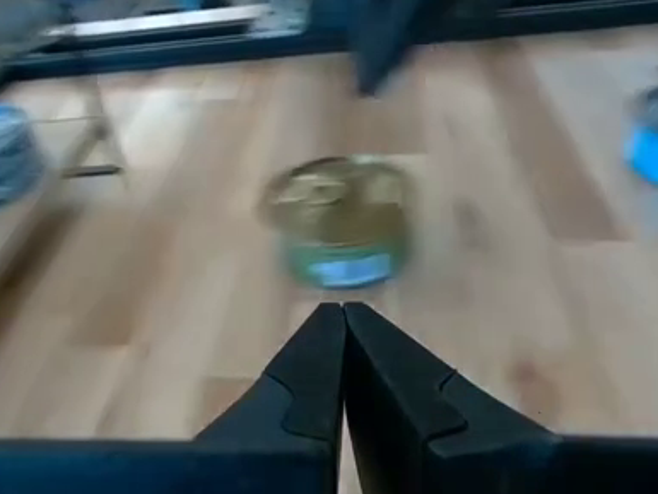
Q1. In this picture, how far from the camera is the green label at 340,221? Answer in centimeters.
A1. 29.2

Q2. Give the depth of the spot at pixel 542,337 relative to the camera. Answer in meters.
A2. 0.268

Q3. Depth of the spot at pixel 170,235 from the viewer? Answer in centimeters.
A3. 35.7

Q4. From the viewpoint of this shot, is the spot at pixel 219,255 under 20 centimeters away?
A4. No.

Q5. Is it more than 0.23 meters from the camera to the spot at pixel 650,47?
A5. Yes.

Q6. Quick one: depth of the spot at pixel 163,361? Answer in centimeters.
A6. 27.8

